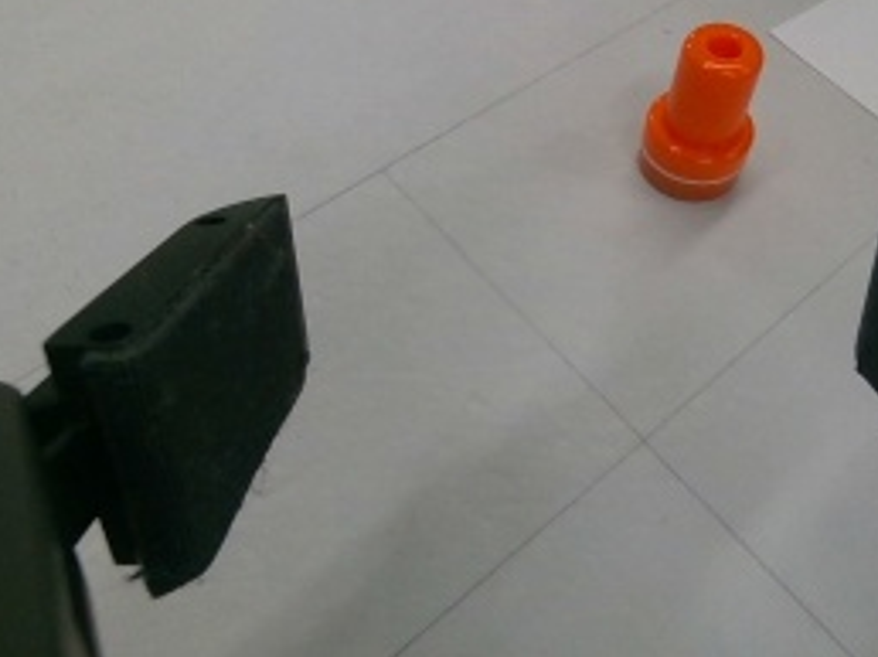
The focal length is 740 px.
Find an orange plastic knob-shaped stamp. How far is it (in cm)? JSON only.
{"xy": [695, 120], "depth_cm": 16.5}
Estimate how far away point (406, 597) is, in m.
0.131
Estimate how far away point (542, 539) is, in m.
0.137
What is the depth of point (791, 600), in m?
0.134
